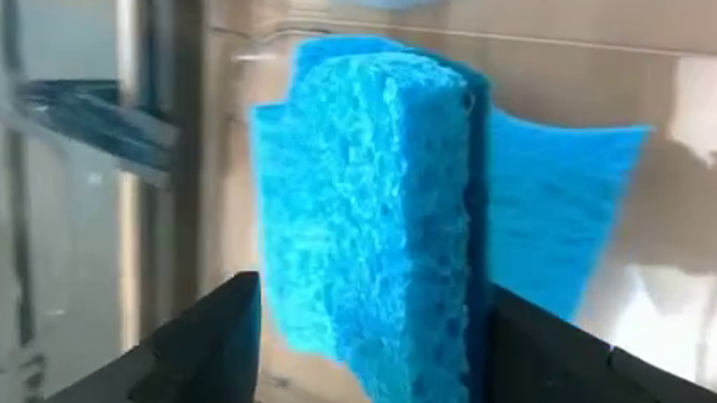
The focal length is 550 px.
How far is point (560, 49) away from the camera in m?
0.163

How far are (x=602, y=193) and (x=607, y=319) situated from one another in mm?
44

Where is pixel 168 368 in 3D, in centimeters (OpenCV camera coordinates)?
(-2.3, 2.0, 6.5)

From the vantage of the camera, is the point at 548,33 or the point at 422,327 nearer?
the point at 422,327

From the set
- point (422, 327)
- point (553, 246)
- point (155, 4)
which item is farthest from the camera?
point (155, 4)

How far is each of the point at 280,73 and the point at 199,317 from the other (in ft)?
0.437

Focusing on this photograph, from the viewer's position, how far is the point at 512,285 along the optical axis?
6.22 inches

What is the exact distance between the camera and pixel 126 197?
207 mm

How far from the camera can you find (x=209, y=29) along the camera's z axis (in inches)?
8.19

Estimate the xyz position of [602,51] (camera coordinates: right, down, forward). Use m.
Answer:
(0.068, -0.042, 0.159)

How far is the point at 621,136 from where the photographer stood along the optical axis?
0.146m

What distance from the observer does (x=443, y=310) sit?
0.295ft

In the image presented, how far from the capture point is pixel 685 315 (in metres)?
0.162

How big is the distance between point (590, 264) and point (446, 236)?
0.081 meters

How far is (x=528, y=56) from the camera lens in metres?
0.167

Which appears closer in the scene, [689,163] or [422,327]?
[422,327]

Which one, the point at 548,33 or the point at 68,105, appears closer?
the point at 548,33

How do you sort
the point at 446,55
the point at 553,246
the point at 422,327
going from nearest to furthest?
the point at 422,327, the point at 553,246, the point at 446,55

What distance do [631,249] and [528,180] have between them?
0.040 metres

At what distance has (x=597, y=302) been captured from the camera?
170mm

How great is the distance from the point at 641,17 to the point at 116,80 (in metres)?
0.183

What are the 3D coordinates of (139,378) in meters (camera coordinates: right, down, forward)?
(-0.026, 0.021, 0.062)

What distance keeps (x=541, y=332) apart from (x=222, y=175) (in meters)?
0.159
